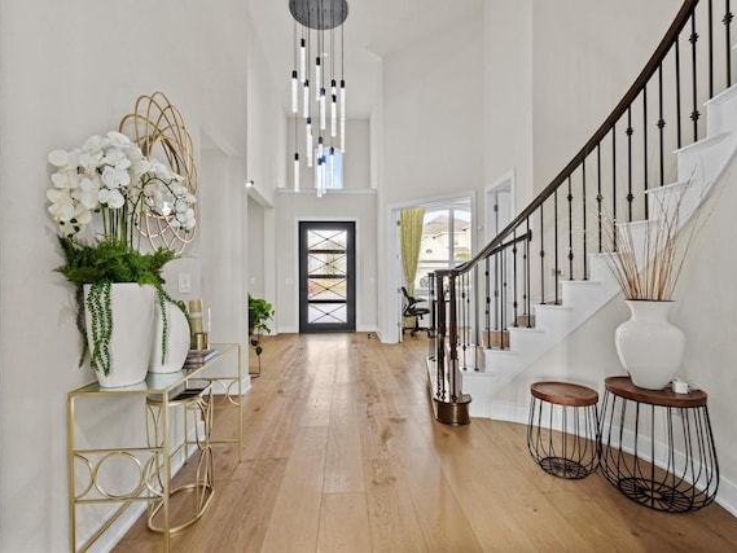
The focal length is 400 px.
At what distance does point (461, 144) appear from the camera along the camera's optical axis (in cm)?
571

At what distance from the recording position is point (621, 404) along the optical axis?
8.85 ft

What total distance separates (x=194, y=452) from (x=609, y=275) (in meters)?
2.99

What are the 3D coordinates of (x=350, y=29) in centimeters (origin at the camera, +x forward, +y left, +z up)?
(596, 27, 367)

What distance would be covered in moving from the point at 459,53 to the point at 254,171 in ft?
11.1

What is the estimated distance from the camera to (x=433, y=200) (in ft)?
19.8

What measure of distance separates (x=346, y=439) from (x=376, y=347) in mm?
3422

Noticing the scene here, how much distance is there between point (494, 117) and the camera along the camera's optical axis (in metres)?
4.82

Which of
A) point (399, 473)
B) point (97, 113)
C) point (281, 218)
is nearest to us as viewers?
point (97, 113)

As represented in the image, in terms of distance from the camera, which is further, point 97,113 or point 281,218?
point 281,218

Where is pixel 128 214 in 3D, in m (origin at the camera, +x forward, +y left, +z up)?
(1.87, 1.11, 0.29)

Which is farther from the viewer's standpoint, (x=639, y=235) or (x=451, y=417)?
(x=451, y=417)

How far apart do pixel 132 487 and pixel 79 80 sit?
188 cm

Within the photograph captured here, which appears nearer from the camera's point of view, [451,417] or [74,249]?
[74,249]

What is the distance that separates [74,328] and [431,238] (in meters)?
6.42

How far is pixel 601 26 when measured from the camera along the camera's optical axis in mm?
3421

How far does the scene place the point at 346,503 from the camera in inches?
80.7

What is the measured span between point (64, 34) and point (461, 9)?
536cm

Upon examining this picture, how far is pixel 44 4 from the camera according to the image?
1417 millimetres

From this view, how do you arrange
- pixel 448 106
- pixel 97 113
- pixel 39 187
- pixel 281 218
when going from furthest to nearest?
pixel 281 218 → pixel 448 106 → pixel 97 113 → pixel 39 187

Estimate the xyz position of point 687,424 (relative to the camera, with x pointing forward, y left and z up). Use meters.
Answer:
(2.12, -1.68, -0.78)

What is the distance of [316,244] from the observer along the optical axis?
25.7 feet

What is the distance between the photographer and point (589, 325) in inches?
113
